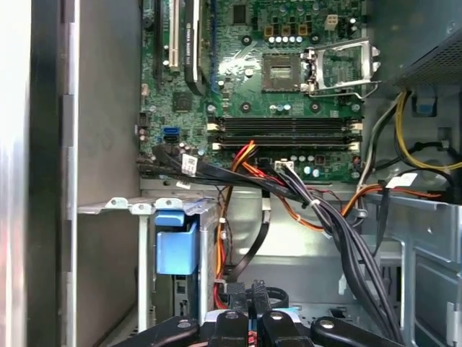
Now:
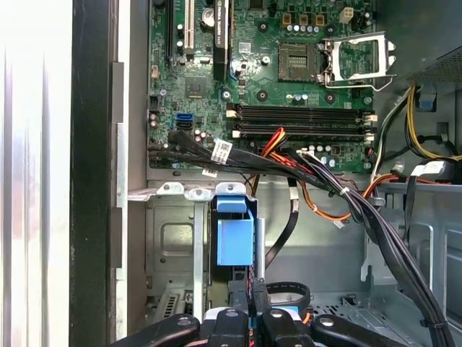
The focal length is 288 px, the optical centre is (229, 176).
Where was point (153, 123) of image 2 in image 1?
[142, 138]
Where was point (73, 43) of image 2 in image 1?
[30, 81]
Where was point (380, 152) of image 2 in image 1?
[368, 161]
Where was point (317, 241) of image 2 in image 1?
[307, 250]
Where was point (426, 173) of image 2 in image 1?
[398, 185]
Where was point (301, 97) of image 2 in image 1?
[283, 107]
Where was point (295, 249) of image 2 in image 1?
[283, 259]
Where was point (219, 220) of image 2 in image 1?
[160, 233]
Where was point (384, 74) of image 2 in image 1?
[368, 81]
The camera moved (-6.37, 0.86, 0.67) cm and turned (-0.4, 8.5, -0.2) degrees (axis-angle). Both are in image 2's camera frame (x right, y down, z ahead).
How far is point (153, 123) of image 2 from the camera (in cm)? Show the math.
Same point in image 1: (142, 138)
Lens distortion: small
Corrected for the turn = (142, 138) rotated by (0.4, -8.5, 0.2) degrees = (93, 133)
Disparity in x = 93 - 153 = -60 px
Pixels from centre = 93 - 229 = -136 px
Depth = (focal length * move right - pixels from centre * move ahead) / disparity = (288 * (-6.37) - (-136) * 0.67) / (-60) = (-1834.56 - (-91.12)) / (-60) = -1743.44 / (-60) = 29.1 cm
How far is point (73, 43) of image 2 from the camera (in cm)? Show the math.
Same point in image 1: (30, 81)
Lens distortion: small
Corrected for the turn = (30, 81) rotated by (0.4, -8.5, 0.2) degrees = (-41, 66)
Disparity in x = -41 - 73 = -114 px
Pixels from centre = -41 - 229 = -270 px
Depth = (focal length * move right - pixels from centre * move ahead) / disparity = (288 * (-6.37) - (-270) * 0.67) / (-114) = (-1834.56 - (-180.9)) / (-114) = -1653.66 / (-114) = 14.5 cm
